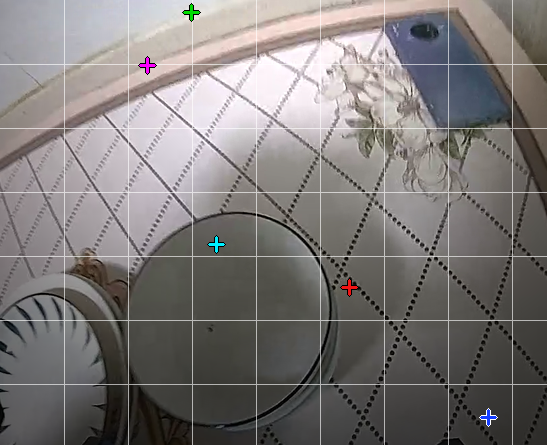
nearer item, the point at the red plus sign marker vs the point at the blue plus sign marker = The point at the blue plus sign marker
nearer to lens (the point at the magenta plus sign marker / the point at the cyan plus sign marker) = The point at the cyan plus sign marker
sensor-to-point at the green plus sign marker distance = 43.9 cm
